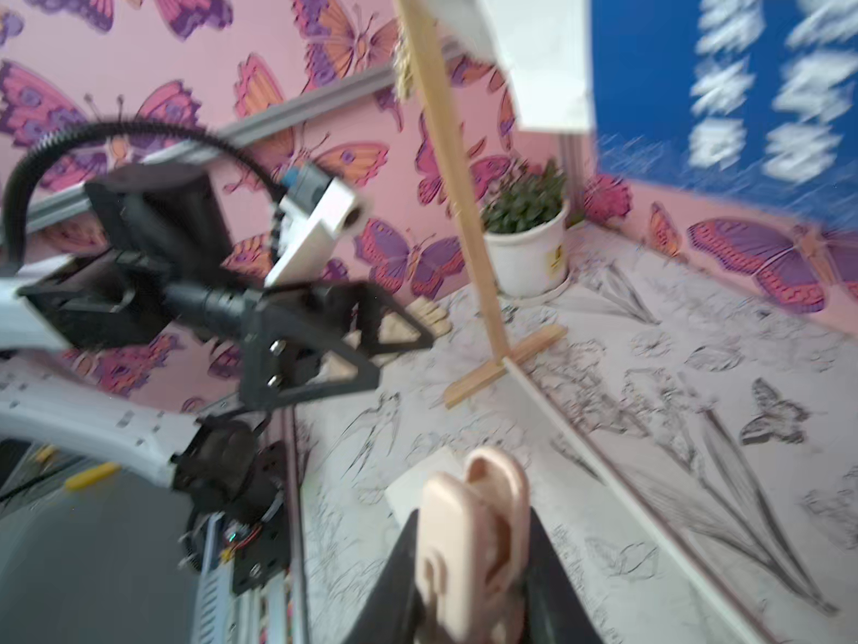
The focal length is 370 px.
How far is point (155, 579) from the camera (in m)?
0.49
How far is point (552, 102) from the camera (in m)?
0.23
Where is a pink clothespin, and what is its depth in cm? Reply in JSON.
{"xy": [455, 552], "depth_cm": 6.5}
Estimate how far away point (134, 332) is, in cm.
27.5
